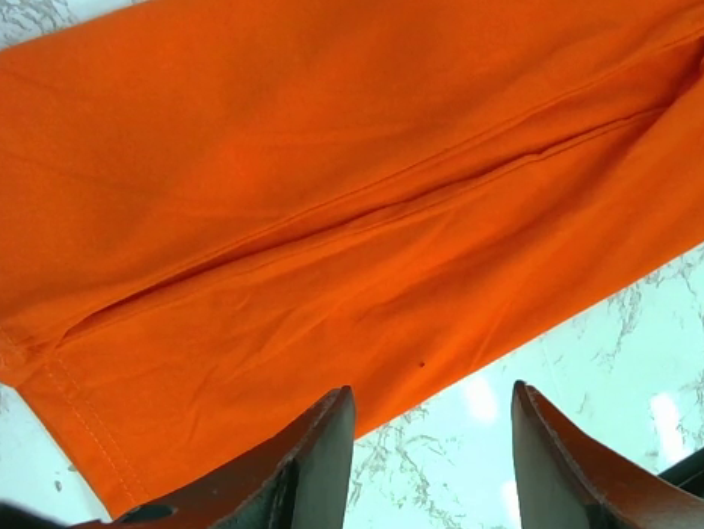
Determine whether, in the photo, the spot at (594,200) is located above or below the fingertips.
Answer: above
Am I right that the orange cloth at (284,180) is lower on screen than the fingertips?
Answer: no
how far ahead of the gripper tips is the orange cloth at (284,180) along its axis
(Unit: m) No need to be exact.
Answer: 0.15 m
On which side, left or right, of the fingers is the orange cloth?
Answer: left
